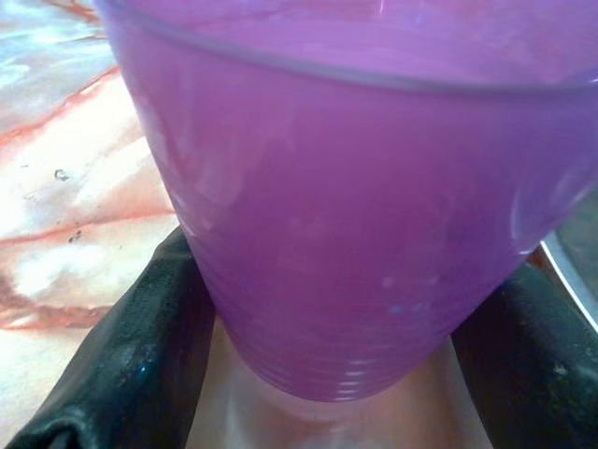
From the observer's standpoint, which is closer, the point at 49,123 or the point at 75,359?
the point at 75,359

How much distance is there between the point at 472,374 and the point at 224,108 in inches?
2.72

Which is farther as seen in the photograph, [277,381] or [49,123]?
[49,123]

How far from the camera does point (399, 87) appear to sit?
7.7 centimetres

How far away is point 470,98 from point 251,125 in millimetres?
43

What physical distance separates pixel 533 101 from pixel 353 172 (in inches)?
2.13

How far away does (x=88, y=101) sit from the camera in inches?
7.22

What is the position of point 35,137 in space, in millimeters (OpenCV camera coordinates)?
(-112, -35, 162)

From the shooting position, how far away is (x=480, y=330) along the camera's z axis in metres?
0.069

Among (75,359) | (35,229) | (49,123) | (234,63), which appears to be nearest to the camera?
(75,359)

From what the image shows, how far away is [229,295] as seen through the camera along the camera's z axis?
0.066 m

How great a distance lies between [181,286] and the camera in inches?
2.57

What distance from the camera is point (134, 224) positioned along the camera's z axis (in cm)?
12.7

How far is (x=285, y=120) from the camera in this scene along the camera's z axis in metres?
0.068

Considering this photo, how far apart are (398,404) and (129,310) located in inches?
2.42

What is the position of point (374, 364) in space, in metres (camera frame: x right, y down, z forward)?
(0.014, 0.027, 0.070)

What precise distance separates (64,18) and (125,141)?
16.7 centimetres

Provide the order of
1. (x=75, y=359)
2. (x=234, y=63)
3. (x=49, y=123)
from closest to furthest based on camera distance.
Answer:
(x=75, y=359)
(x=234, y=63)
(x=49, y=123)

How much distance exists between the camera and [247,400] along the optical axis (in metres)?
0.086

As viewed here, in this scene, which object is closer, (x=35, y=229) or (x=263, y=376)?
(x=263, y=376)

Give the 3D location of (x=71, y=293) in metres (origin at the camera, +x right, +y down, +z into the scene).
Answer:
(-0.065, 0.021, 0.108)

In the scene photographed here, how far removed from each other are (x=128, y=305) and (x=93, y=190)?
0.094 meters

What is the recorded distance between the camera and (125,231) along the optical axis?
4.93 inches
